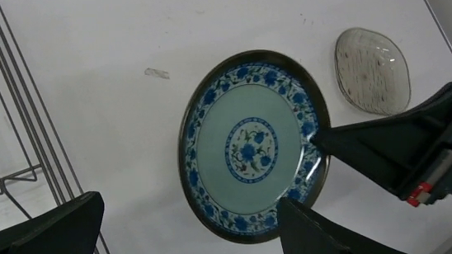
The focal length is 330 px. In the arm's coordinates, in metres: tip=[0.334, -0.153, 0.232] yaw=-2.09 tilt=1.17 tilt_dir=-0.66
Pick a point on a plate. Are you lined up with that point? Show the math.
Plate: pixel (256, 109)
Where the gripper would land, going straight down: (131, 231)
Gap right in the picture ~ 0.075 m
Gap up in the picture ~ 0.089 m
Picture right, in the arm's axes = (cos(yaw), sin(yaw)) = (cos(-2.09), sin(-2.09)) = (-0.496, -0.868)
Picture up, in the arm's axes = (-sin(yaw), cos(yaw)) = (0.868, -0.496)
Move = gap right * picture right + gap up * picture up = 0.075 * (-0.496, -0.868) + 0.089 * (0.868, -0.496) = (0.040, -0.109) m
Target = tip + move = (0.334, -0.153) + (0.040, -0.109) = (0.374, -0.262) m
Distance to move = sqrt(0.040**2 + (-0.109)**2) = 0.116 m
Lined up (within 0.02 m)? 0.116 >= 0.02, so no
